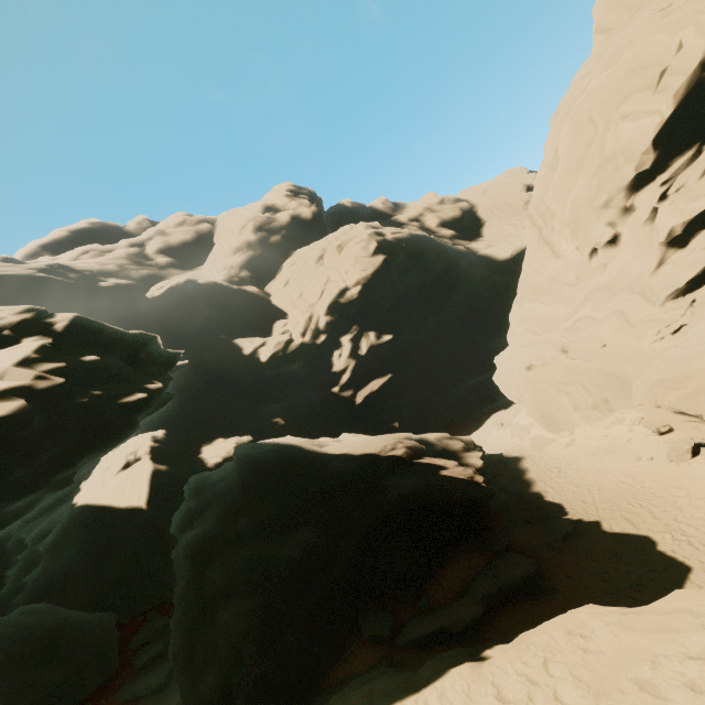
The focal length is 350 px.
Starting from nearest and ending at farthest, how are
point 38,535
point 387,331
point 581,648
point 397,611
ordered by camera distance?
point 581,648 → point 397,611 → point 38,535 → point 387,331

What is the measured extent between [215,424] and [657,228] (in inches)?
1887

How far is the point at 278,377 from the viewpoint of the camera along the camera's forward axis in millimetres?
56438

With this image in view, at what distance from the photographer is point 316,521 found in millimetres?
17906

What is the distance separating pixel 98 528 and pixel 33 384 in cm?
2884

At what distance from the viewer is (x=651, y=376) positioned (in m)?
18.4

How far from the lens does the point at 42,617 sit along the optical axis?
21984mm

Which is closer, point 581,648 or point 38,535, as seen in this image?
point 581,648

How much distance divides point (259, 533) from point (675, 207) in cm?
2883

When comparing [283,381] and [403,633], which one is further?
[283,381]

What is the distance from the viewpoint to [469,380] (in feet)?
193

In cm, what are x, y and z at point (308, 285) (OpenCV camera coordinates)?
(-767, -1175, 6216)

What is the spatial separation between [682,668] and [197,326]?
224ft

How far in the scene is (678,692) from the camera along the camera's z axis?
435 centimetres

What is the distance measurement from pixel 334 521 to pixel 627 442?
1742 centimetres

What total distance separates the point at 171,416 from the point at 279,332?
20913 millimetres

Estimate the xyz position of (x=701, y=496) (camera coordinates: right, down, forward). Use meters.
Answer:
(14.46, 5.96, 14.62)

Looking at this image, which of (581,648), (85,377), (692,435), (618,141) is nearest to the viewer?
(581,648)

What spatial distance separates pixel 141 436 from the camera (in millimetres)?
41188

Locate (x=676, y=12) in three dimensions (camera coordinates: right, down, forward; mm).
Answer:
(17342, -18167, 18844)

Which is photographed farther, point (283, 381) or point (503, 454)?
point (283, 381)

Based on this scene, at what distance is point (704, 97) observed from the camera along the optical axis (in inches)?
713

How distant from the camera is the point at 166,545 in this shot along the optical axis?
3188cm
